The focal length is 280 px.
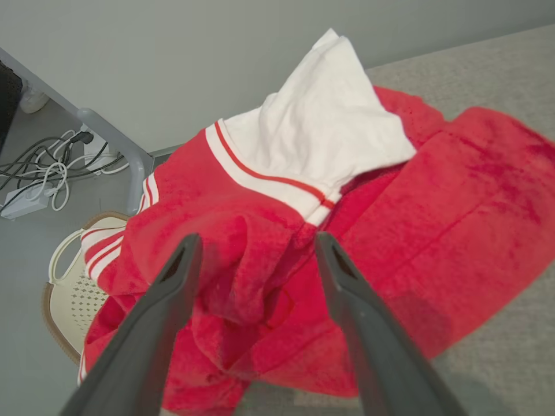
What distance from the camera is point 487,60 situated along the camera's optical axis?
17.7 cm

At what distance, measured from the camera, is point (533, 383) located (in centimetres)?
9.9

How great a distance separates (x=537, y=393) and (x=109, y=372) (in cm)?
14.0

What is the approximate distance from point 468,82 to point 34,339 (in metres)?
0.928

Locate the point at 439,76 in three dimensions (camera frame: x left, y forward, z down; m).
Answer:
(-0.101, 0.183, -0.082)

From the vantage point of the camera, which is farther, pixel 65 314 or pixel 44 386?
pixel 44 386

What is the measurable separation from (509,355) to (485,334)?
0.033 feet

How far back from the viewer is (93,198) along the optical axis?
2.522 feet

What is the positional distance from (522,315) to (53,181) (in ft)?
3.701

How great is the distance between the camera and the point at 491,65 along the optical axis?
0.174 metres

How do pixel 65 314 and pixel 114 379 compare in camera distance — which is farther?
pixel 65 314

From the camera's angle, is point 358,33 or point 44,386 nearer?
point 358,33

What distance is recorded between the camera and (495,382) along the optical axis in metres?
0.103

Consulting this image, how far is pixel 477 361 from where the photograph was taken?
10.8cm

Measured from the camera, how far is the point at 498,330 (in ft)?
0.361

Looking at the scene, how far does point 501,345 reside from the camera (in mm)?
108

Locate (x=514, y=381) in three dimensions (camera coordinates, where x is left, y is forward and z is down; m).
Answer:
(-0.088, 0.102, 0.064)
